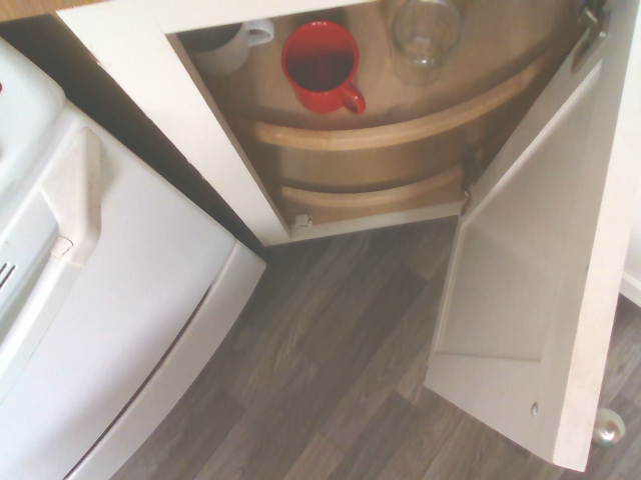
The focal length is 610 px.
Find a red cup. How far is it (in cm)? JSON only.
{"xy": [318, 59], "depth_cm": 75.1}
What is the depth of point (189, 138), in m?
0.56
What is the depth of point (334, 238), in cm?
117.6
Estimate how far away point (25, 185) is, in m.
0.46
